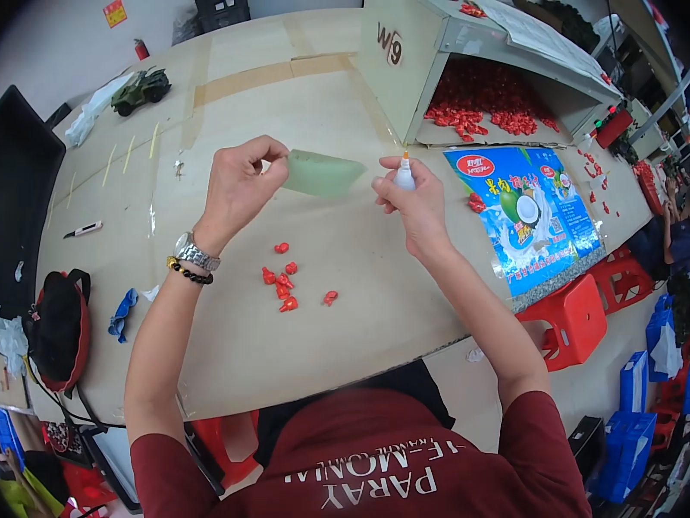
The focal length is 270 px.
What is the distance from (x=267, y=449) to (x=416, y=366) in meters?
0.325

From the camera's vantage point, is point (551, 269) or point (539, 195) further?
point (539, 195)

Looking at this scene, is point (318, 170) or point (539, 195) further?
point (539, 195)

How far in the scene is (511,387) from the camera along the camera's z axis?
0.267 meters

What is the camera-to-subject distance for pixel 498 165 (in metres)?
0.462

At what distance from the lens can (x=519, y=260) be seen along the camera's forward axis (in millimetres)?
399

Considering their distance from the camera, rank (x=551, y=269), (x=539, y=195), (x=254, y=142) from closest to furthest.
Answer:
(x=254, y=142), (x=551, y=269), (x=539, y=195)

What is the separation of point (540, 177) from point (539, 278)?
0.250 m

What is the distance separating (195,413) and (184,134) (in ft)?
1.671

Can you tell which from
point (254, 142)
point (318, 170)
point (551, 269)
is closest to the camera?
point (254, 142)

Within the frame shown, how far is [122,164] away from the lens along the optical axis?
40.0 cm

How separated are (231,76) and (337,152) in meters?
0.381

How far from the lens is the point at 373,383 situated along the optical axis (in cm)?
46.9

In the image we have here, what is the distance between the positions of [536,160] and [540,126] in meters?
0.130

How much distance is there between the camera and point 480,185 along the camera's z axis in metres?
0.438

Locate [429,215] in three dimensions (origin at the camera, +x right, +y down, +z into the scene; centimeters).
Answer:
(9.8, -5.0, 29.2)

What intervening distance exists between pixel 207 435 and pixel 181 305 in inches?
19.90

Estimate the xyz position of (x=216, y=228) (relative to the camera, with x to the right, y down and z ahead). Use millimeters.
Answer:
(-124, -31, 236)

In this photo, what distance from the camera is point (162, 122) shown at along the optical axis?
433 millimetres

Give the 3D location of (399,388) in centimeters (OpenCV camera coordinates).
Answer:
(10.5, 24.6, 45.8)

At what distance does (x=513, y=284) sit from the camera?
0.386 m

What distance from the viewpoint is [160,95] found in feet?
1.473
